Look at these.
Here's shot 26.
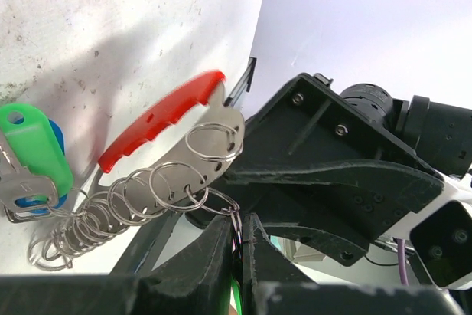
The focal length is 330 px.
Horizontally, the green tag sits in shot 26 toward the left.
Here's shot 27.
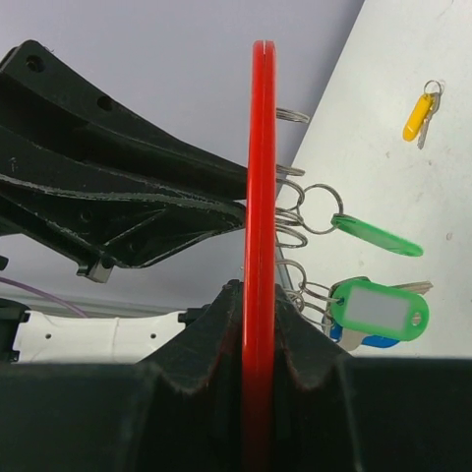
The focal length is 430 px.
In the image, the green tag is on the right.
